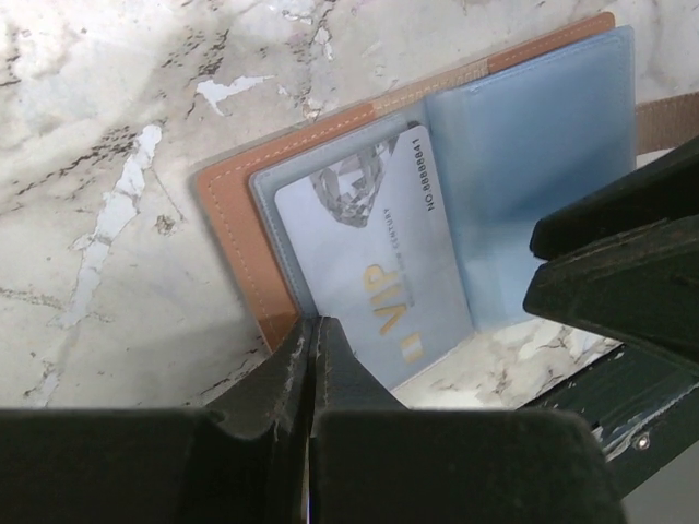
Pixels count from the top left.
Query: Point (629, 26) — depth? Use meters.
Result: 0.177 m
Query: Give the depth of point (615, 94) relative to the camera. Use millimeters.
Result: 174 mm
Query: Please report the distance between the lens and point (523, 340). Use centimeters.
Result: 21.7 cm
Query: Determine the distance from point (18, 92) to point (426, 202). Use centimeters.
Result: 11.8 cm
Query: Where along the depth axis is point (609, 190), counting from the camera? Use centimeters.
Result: 13.8 cm
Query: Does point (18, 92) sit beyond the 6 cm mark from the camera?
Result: Yep
